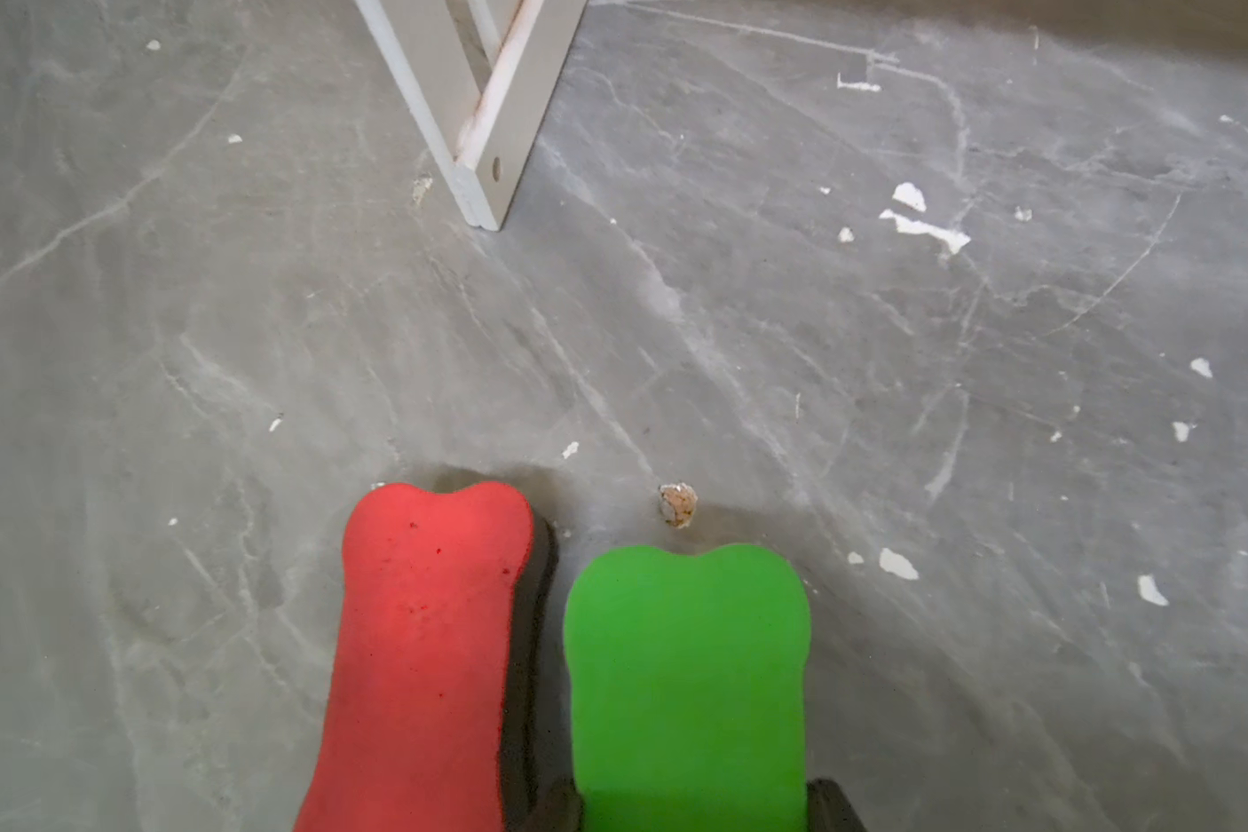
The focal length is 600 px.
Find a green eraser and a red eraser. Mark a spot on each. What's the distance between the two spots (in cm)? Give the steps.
Green eraser: pixel (683, 672), depth ≈ 9.0 cm
Red eraser: pixel (419, 691), depth ≈ 10.7 cm
Gap in the image plane ≈ 4.8 cm
Depth gap = 10.7 − 9.0 = 1.7 cm
Total distance = √(gap in the image plane² + depth gap²) = √(4.8² + 1.7²) = 5.1 cm
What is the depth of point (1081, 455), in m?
0.138
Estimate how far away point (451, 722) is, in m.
0.105
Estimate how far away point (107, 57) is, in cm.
18.1
